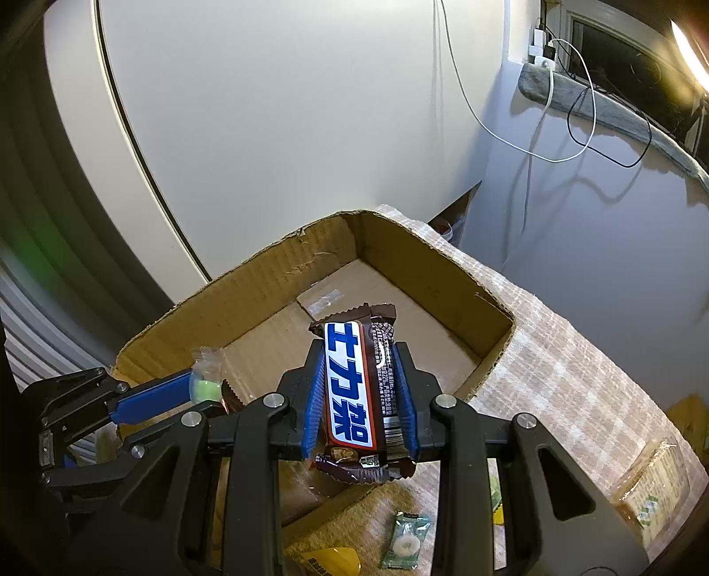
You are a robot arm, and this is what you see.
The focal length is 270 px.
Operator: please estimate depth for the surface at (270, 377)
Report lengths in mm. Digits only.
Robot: 199
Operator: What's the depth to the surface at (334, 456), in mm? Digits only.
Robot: 86
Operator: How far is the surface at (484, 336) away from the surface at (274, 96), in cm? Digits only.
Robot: 24.9
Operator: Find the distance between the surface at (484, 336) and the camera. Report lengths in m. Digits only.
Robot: 0.181
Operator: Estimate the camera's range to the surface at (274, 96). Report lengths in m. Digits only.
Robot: 0.179
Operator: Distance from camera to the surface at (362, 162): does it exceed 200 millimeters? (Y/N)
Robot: Y
